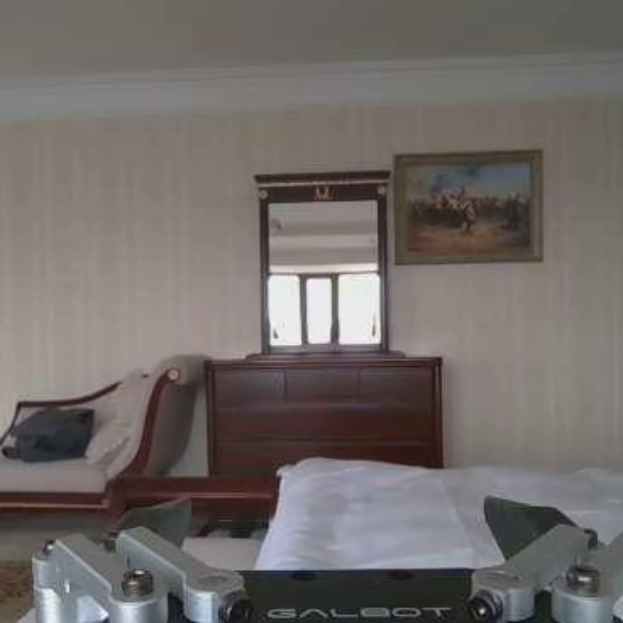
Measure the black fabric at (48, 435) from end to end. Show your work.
Real span ≈ 38.0 cm
Edges: (12, 435), (90, 435)
Apparent span = 90 - 12 = 78 px
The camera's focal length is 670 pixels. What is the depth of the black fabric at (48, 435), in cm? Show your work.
Depth = focal length * real span / apparent span = 670 * 38.0 / 78 = 326.4 cm
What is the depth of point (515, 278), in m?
3.64
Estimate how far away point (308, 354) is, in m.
3.37
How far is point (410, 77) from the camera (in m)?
3.65
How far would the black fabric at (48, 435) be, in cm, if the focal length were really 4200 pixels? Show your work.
Depth = focal length * real span / apparent span = 4200 * 38.0 / 78 = 2046.2 cm
